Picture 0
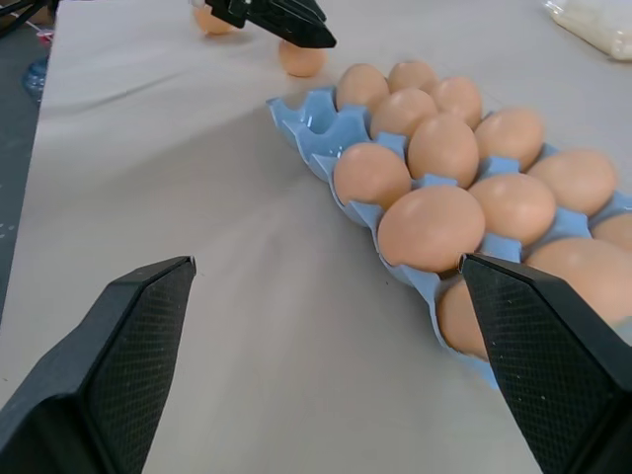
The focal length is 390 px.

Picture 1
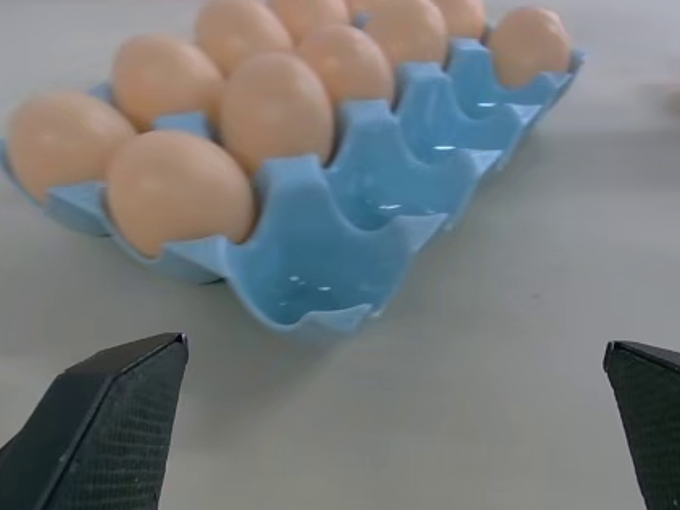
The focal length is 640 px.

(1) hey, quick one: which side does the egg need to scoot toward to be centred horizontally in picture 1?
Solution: Right.
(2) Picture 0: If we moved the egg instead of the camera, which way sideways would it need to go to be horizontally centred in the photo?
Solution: Left.
